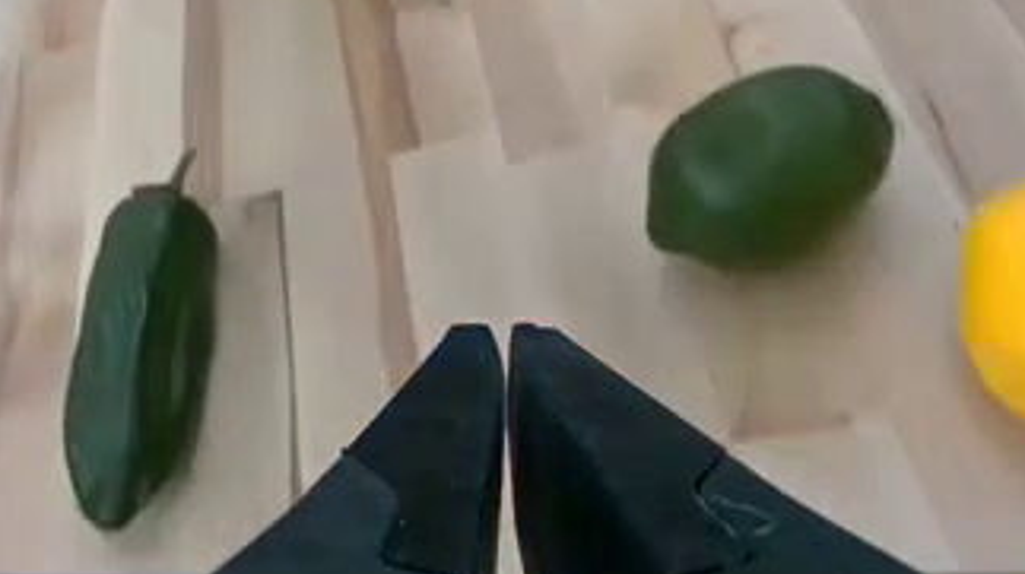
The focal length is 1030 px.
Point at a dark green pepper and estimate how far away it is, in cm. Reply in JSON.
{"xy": [150, 302], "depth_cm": 34.9}
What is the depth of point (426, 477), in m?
0.071
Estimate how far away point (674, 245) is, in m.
0.310
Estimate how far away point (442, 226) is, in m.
0.370
